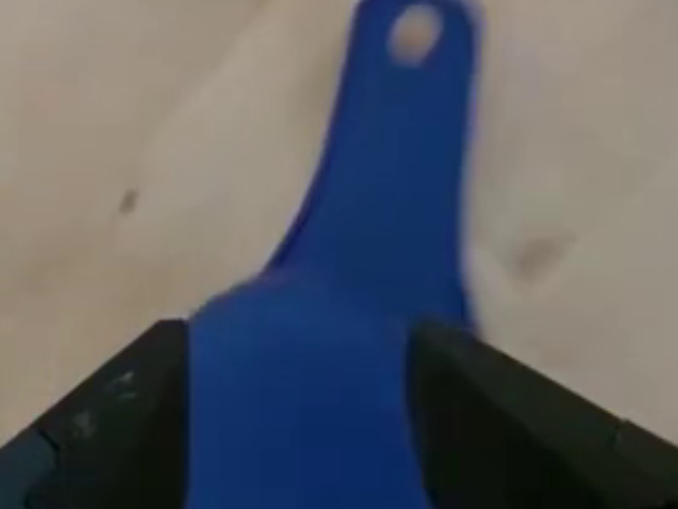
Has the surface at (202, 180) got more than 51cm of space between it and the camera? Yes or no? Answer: No.
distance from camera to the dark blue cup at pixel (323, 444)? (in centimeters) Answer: 15.8cm.
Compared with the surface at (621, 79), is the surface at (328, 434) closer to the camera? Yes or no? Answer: Yes.
